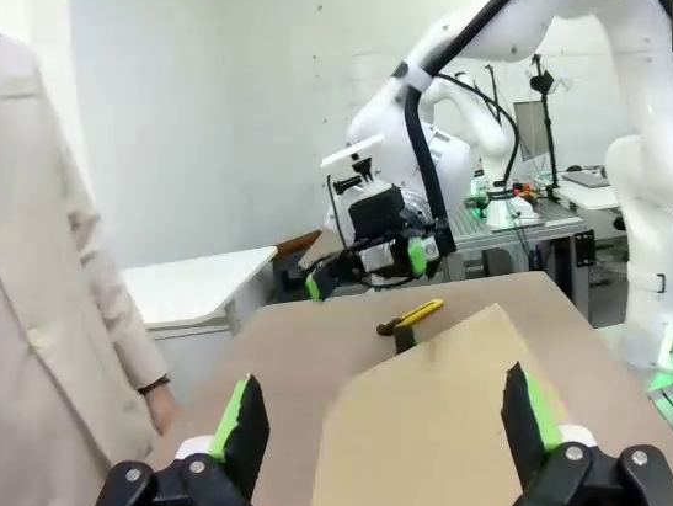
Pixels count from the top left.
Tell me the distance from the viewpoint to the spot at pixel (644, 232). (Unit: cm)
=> The depth is 60.9 centimetres.
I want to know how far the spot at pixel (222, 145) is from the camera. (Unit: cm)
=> Looks like 303.2 centimetres.
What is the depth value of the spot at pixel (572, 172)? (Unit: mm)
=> The spot at pixel (572, 172) sits about 2355 millimetres away.
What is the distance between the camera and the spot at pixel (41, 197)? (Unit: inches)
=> Around 16.4 inches.
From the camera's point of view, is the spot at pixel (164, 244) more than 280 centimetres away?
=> No
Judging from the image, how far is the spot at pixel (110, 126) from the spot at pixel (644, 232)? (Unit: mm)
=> Somewhere around 2016 millimetres.
